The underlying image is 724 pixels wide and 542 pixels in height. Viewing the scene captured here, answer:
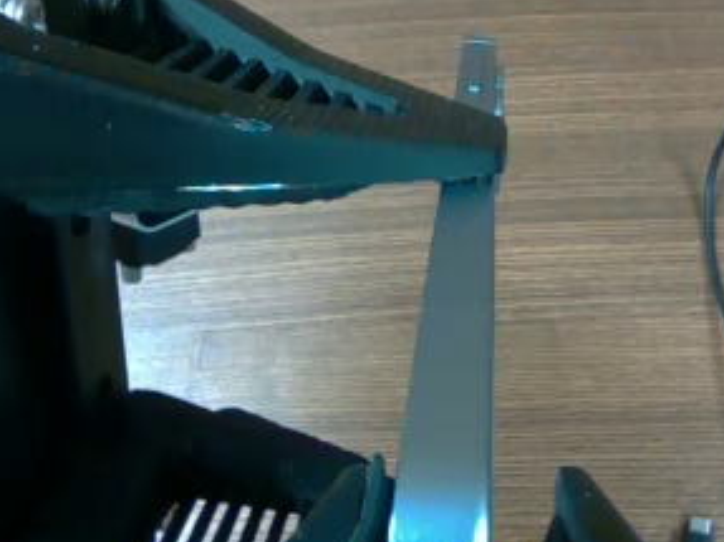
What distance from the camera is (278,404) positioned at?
1.292 feet

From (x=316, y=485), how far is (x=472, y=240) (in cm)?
7.3

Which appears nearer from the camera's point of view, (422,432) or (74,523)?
(422,432)

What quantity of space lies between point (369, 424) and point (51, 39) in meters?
0.300

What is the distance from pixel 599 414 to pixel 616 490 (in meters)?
0.033

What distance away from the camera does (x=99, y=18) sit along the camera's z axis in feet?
0.418

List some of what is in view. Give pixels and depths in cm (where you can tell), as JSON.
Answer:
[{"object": "thin black cable", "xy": [712, 233]}, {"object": "phone", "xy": [455, 334], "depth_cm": 9.6}]

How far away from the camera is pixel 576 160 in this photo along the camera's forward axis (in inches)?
16.47

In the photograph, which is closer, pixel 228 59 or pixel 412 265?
pixel 228 59

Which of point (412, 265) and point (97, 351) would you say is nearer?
point (97, 351)

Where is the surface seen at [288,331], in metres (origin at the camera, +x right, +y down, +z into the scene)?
(-0.034, 0.029, 0.408)

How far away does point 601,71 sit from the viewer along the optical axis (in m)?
0.438

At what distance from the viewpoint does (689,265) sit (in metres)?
0.382

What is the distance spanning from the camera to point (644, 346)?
1.217 feet

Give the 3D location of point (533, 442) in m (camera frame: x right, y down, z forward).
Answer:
(0.077, 0.076, 0.363)

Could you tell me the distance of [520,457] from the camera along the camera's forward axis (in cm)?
36.2

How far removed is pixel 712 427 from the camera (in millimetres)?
350

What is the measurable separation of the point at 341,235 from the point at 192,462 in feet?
0.856
